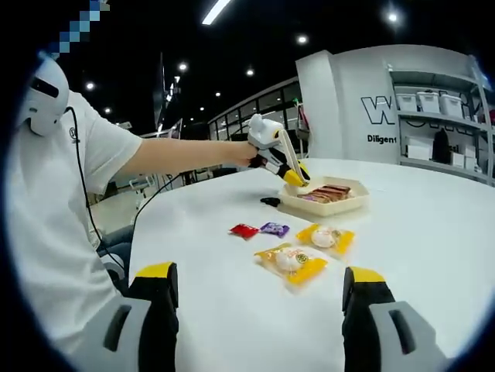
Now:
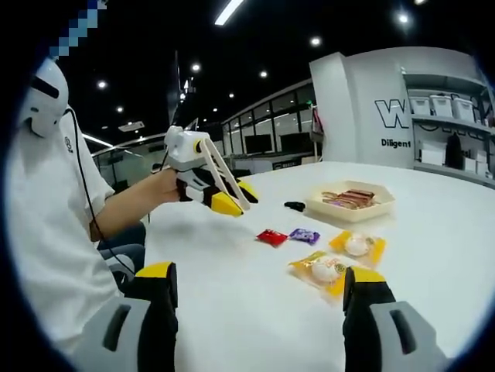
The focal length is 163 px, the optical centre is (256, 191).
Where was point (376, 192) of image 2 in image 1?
[351, 187]
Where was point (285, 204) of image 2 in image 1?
[261, 200]
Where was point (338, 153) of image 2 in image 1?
[324, 150]
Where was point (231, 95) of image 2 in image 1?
[218, 94]
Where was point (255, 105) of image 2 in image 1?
[242, 104]
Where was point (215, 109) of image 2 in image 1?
[202, 108]
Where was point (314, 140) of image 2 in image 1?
[300, 137]
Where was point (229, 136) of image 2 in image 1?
[216, 134]
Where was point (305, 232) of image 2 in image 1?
[275, 226]
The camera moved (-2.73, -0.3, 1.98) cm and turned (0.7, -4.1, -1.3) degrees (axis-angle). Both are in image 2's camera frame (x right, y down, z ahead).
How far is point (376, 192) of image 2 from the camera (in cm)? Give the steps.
In image 1: (351, 187)
Lens distortion: too large to triangulate
Depth by eye ≈ 32.2 cm
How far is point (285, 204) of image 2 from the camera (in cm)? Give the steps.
In image 1: (261, 200)
Lens distortion: small
Corrected for the turn = (261, 200) rotated by (-0.7, 4.1, 1.3) degrees = (272, 202)
Parallax in x = 272 − 285 = -13 px
Pixels from centre = 272 − 256 = 16 px
Depth = (focal length × move right − pixels from centre × move ahead) ÷ parallax = (163 × (-2.73) − 16 × 1.98) ÷ (-13) = (-444.99 − 31.68) ÷ (-13) = -476.67 ÷ (-13) = 36.7 cm
